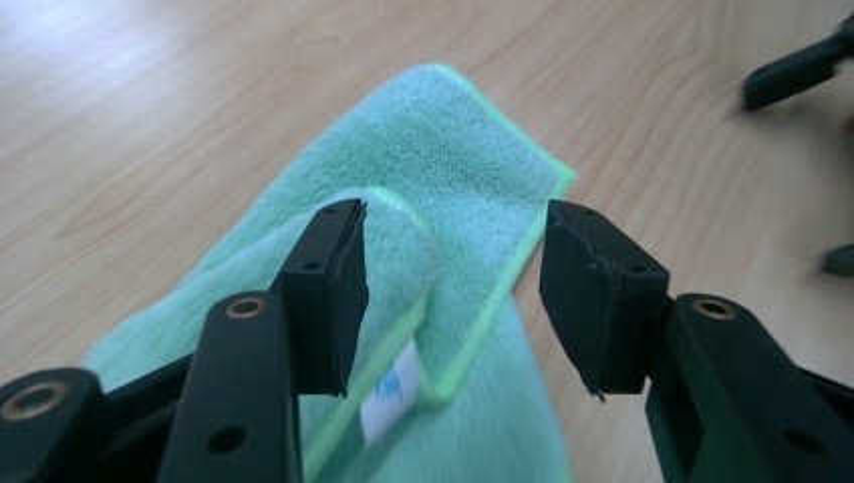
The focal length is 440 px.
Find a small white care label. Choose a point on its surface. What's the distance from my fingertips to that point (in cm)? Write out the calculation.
Where the fingertips would meet: at (446, 222), depth ~ 10.8 cm
Small white care label: at (389, 401), depth ~ 14.3 cm
Forward = object depth - fingertip depth = 14.3 - 10.8 = 3.5 cm
Right of the fingertips ~ -1.7 cm
Down from the fingertips ~ 5.7 cm
Total distance = sqrt(forward**2 + right**2 + down**2) = sqrt(3.5**2 + (-1.7)**2 + 5.7**2) = 6.9 cm
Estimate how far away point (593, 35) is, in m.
0.251
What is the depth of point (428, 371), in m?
0.155
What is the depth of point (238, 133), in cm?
19.8
